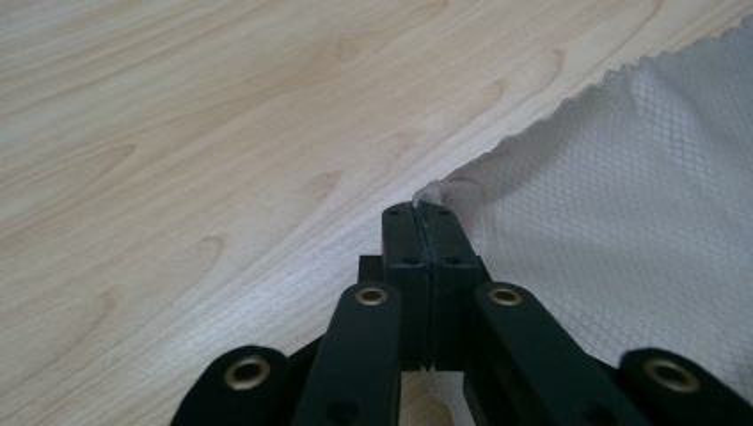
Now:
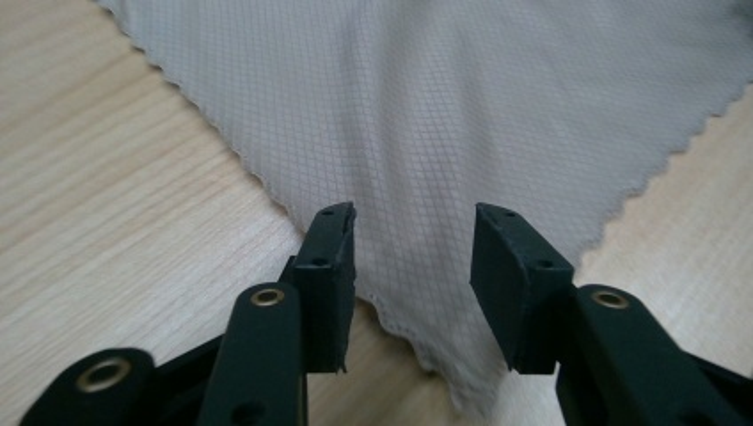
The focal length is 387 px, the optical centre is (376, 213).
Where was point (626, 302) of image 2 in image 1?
on the gripper
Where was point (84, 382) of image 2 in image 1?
on the gripper
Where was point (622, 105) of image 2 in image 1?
out of view
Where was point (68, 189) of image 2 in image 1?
out of view
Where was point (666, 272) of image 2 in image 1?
out of view
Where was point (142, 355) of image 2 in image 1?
on the gripper
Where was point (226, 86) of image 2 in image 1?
out of view
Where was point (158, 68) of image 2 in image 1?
out of view
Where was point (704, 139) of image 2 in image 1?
out of view
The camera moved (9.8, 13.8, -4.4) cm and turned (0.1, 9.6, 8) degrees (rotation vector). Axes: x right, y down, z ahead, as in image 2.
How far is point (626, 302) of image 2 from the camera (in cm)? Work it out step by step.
In image 1: it moves with the camera, so can't triangulate
Estimated depth ≈ 6.6 cm
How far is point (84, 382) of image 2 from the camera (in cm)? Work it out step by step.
In image 1: it moves with the camera, so can't triangulate
Estimated depth ≈ 5.3 cm
